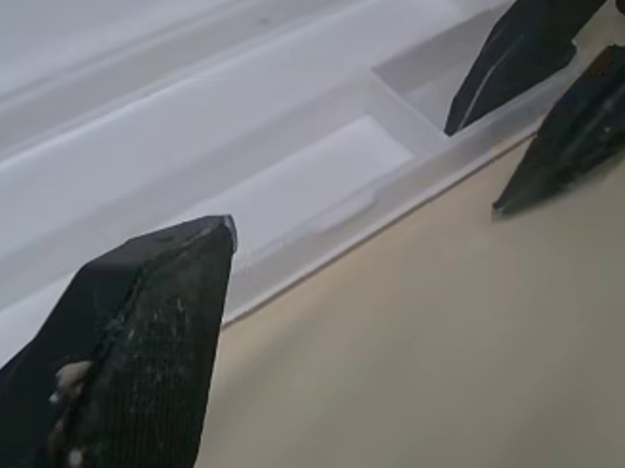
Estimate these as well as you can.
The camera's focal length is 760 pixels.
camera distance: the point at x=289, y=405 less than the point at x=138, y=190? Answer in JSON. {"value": true}
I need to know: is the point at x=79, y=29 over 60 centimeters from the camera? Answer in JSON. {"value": false}
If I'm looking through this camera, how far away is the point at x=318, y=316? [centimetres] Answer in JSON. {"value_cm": 21.0}
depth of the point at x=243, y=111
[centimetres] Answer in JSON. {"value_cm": 26.3}
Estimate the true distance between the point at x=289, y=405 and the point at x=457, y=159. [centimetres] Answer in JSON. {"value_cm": 8.8}
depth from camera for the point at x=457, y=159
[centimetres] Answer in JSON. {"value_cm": 22.7}
